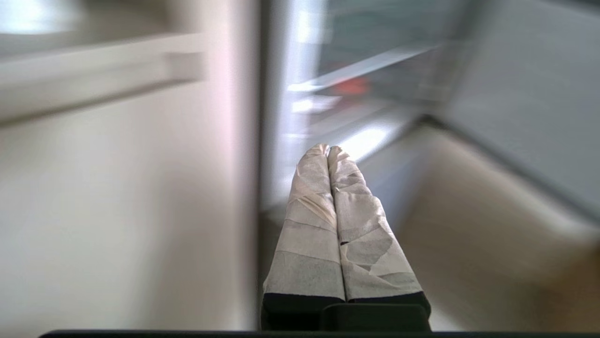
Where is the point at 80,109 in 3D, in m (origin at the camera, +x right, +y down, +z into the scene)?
(-0.240, -0.069, 0.335)

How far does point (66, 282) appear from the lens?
48.8 cm

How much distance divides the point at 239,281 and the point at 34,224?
1.257 ft

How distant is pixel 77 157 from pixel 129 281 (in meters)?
0.266

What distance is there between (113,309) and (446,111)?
0.859 meters

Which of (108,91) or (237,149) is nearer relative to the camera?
(108,91)

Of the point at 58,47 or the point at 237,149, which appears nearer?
the point at 58,47

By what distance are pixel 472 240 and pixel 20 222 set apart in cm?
161.8

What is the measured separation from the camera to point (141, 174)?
409mm

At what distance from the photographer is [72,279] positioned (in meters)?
0.487

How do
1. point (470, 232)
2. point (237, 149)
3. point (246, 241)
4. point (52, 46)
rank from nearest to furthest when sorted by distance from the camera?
point (52, 46), point (237, 149), point (246, 241), point (470, 232)

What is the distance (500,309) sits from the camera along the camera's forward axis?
1240 mm

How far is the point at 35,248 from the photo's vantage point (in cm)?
43.0

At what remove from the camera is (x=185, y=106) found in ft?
1.220

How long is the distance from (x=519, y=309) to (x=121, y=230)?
1487 mm

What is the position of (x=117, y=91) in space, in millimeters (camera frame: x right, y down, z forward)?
(-200, -89, 336)

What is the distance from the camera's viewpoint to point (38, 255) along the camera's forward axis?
43.8cm

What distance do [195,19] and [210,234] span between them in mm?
339

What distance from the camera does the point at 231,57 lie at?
1.145ft

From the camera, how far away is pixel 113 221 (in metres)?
0.439

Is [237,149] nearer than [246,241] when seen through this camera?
Yes

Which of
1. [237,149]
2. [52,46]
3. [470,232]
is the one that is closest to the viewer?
[52,46]

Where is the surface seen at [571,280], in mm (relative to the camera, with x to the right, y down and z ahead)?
(1091, 434, 1219)
